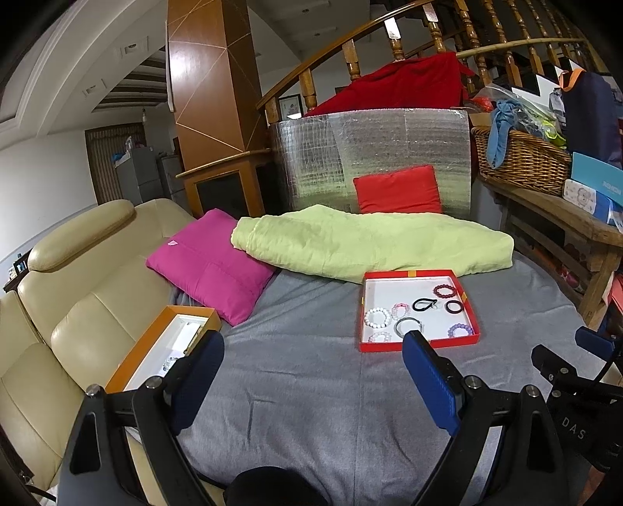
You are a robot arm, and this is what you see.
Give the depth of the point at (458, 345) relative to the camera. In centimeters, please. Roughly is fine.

42 cm

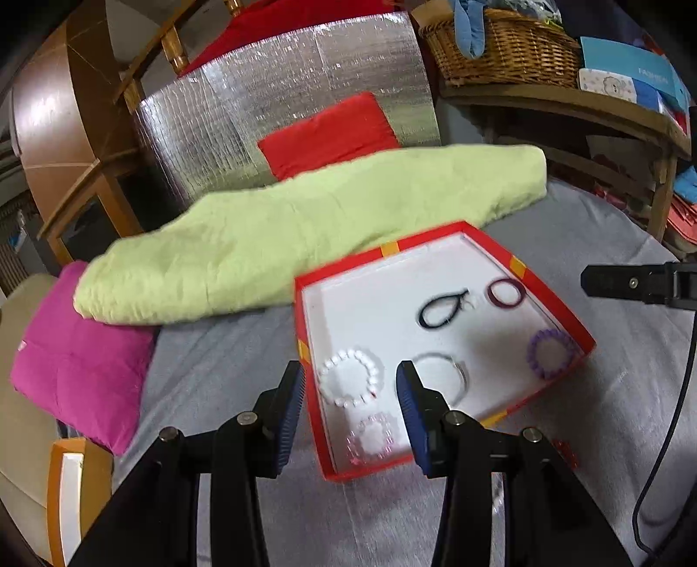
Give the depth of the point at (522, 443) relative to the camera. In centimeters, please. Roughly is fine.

6 cm

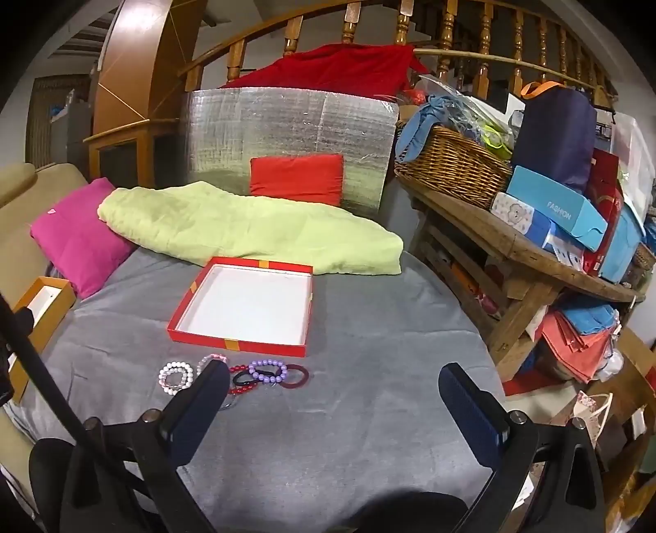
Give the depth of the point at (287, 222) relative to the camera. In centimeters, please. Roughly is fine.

69 cm

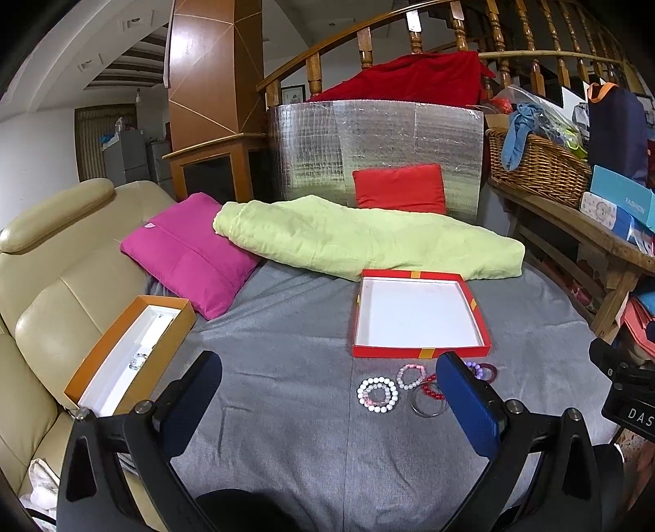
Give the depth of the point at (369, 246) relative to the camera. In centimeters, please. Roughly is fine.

65 cm

